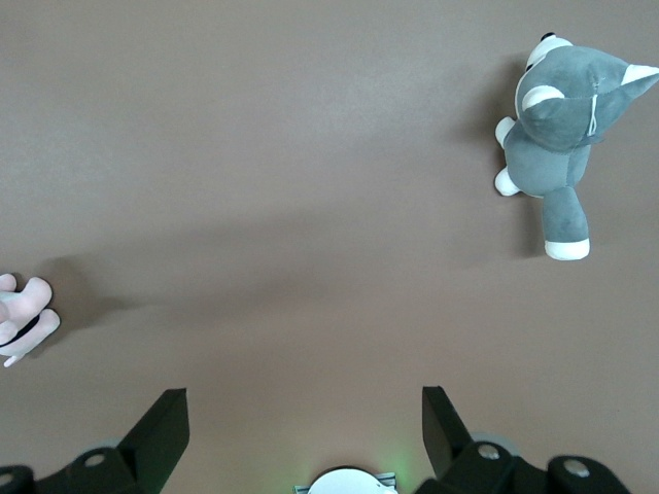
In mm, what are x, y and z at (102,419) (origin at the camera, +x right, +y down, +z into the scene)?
(-396, 294, 680)

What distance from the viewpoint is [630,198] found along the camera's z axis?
59.7cm

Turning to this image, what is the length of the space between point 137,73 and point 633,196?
74.9 cm

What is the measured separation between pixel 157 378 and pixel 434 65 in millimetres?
652

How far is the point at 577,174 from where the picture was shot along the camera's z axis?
50.6 cm

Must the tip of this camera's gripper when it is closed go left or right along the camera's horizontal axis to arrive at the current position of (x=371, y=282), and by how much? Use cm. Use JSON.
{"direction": "right", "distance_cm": 7.2}

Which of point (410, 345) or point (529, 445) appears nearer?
point (410, 345)

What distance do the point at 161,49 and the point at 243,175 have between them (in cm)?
20.3

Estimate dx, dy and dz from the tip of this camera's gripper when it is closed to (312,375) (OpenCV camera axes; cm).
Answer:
(-2.2, 15.1, 49.8)

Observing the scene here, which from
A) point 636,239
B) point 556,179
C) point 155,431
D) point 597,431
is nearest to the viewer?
point 155,431

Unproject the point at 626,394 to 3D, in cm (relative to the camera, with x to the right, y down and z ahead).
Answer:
(50.3, 25.0, 67.4)

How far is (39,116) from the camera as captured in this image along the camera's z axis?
56.6 centimetres

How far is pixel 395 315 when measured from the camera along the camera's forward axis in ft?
2.095

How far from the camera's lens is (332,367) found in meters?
0.659

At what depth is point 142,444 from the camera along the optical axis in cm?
11.4

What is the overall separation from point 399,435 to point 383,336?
192mm

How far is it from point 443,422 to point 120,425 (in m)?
0.733

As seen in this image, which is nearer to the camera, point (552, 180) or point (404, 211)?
point (552, 180)

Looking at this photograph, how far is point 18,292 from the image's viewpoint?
62.3 centimetres

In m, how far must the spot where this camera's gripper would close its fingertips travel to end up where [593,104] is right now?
0.441

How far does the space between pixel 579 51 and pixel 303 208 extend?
386 mm

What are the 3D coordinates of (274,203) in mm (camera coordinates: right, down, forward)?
(-86, -68, 597)

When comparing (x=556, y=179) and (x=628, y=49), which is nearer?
(x=556, y=179)

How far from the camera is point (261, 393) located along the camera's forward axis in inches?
26.36

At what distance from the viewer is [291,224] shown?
605mm

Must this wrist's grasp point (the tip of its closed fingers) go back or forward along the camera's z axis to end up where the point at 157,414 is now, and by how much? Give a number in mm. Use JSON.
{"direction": "back", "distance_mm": 36}

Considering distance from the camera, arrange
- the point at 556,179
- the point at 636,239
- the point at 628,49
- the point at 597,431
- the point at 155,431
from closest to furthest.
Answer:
the point at 155,431 < the point at 556,179 < the point at 628,49 < the point at 636,239 < the point at 597,431
